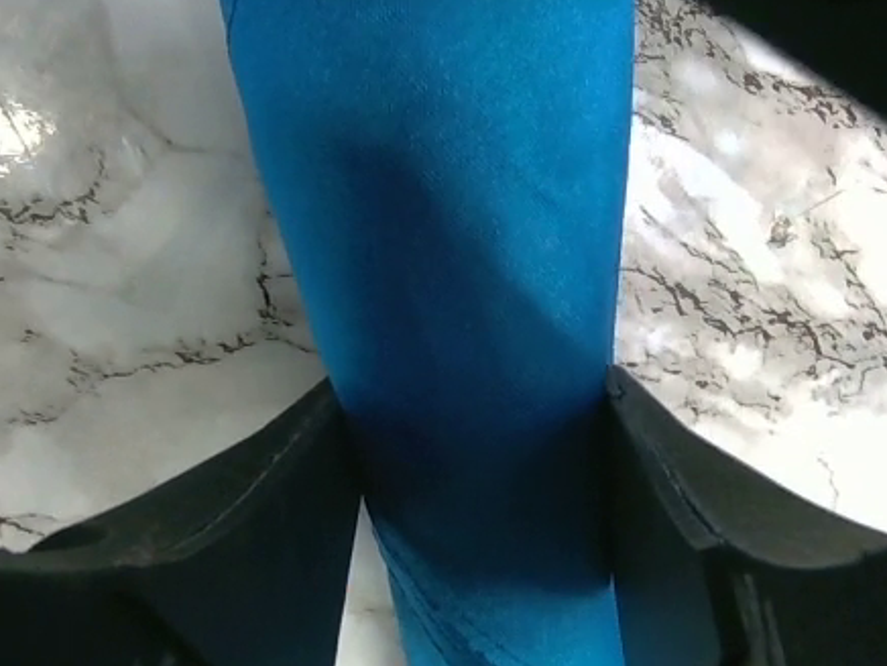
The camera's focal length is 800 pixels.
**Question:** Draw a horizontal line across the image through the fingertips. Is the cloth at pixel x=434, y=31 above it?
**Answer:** yes

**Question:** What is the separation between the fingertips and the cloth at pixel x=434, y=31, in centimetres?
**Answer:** 7.0 cm

